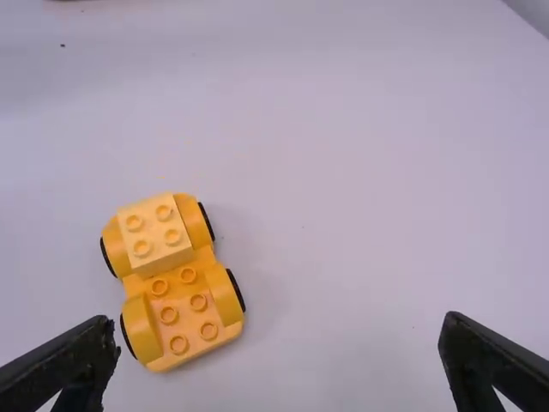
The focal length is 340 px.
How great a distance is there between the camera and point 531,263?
22.5 centimetres

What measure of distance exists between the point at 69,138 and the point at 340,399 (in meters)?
0.257

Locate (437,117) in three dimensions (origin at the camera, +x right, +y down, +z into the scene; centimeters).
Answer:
(14.1, -8.0, 28.9)

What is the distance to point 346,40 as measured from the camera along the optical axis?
1.100ft

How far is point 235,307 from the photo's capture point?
0.172m

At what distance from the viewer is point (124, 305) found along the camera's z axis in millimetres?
167

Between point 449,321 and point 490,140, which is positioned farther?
point 490,140

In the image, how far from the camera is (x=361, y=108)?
288 mm

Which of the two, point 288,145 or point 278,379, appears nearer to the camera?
point 278,379

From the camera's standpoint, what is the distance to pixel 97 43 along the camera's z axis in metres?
0.310

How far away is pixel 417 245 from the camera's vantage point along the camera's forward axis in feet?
0.739

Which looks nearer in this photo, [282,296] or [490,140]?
[282,296]

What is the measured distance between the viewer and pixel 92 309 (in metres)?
0.193

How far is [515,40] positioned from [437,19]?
0.084 metres

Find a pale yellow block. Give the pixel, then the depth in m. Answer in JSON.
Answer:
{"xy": [155, 234], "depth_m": 0.177}

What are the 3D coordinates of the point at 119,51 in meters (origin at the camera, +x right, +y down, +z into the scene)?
(-0.143, -0.146, 0.306)

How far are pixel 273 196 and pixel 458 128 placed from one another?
0.572ft

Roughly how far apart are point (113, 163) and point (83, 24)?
17.9 centimetres
